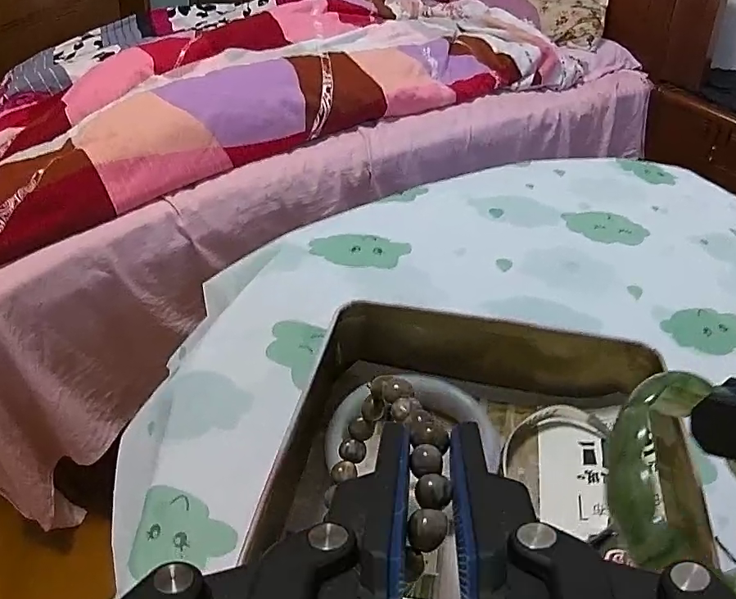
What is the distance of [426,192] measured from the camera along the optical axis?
0.394 metres

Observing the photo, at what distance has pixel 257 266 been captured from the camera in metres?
0.338

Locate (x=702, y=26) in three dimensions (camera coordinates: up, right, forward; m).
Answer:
(0.927, 1.080, 1.220)

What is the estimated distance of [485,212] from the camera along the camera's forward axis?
1.203ft

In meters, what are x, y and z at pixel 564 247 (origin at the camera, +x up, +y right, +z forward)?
(0.037, 0.137, 0.333)

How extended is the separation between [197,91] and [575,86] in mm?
1025

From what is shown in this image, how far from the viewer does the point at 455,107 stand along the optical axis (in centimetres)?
104.2

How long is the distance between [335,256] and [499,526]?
0.840ft

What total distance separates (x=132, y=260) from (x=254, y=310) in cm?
48.8

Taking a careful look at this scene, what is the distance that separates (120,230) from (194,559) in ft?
2.009

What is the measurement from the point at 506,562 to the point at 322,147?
2.808 feet

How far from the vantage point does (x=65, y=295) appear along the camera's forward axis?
2.064ft

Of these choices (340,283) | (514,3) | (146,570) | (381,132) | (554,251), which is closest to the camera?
(146,570)

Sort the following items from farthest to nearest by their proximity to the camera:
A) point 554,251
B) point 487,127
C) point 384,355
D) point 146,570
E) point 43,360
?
point 487,127 > point 43,360 > point 554,251 > point 384,355 > point 146,570

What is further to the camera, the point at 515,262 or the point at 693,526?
the point at 515,262

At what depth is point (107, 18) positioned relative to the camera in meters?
2.386

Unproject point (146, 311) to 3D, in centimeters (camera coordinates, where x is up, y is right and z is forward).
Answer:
(-1.7, -33.9, 71.6)

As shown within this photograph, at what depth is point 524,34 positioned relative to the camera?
48.25 inches

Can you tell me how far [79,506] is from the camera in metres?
0.788

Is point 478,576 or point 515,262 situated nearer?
point 478,576

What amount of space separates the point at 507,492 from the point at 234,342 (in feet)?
0.660

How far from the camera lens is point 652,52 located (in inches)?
54.45

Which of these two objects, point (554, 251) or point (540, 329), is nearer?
point (540, 329)
